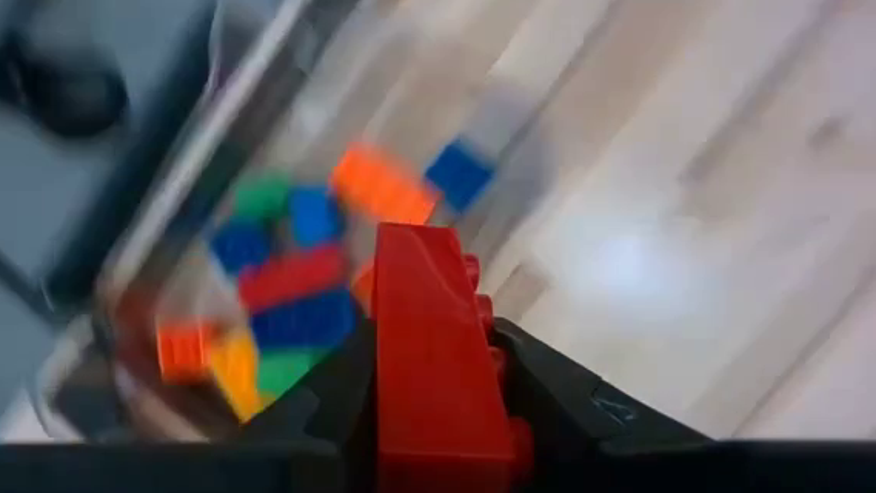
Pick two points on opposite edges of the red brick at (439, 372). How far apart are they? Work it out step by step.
True span ≈ 1.9 cm
Opposite edges: (377, 374), (497, 372)
Span in the image = sqrt((497 - 377)^2 + (374 - 372)^2) = 120 px
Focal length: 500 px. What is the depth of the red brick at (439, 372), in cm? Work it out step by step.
Depth = focal length * true span / span in the image = 500 * 1.9 / 120 = 7.9 cm
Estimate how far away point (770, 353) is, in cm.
29.8
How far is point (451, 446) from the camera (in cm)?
6.7
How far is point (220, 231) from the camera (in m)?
0.334
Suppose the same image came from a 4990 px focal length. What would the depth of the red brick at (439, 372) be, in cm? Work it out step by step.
Depth = focal length * true span / span in the image = 4990 * 1.9 / 120 = 79.0 cm
